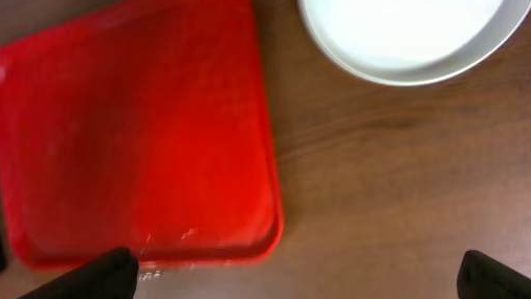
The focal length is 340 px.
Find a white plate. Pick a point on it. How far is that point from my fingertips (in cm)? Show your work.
Where the fingertips would meet: at (294, 266), depth: about 9.5 cm
White plate: at (411, 15), depth: about 30.1 cm
Forward = object depth - fingertip depth = 30.1 - 9.5 = 20.6 cm
Right of the fingertips: about 10.3 cm
Down from the fingertips: about -14.7 cm
Distance = sqrt(forward^2 + right^2 + down^2) = sqrt(20.6^2 + 10.3^2 + (-14.7)^2) = 27.3 cm
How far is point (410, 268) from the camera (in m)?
0.312
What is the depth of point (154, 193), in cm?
40.1
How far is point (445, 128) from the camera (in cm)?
29.9
